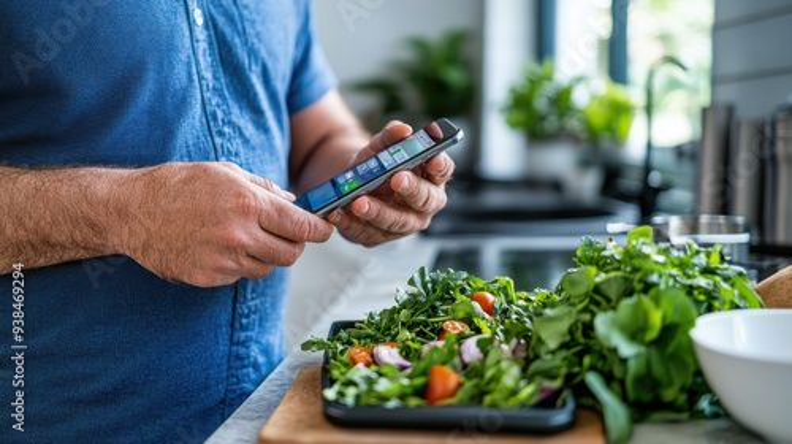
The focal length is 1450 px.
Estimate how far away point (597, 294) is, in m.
1.144
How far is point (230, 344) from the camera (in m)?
1.492
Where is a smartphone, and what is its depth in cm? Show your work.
Position in the image: (380, 167)
Opposite edges: (303, 208), (456, 127)
Apparent size = √((456 - 303)² + (208 - 127)²) = 173 px
Physical size ≈ 15.7 cm
Distance from the camera = focal length · physical size / apparent size = 1450 · 15.7 / 173 = 131.6 cm
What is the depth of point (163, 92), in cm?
145.1
